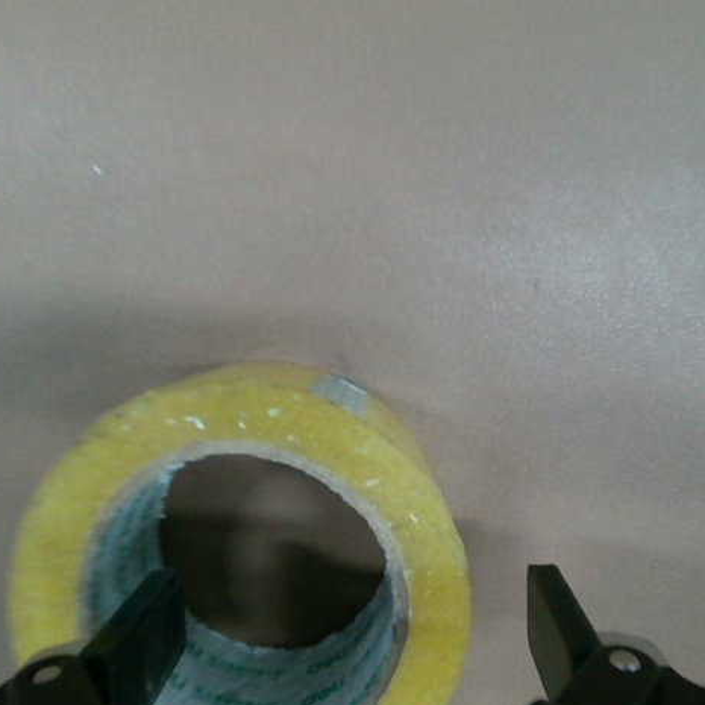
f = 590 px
Operator: What is the current distance between the fingertips and the tape? Tell me briefly.
Robot: 7.0 centimeters.
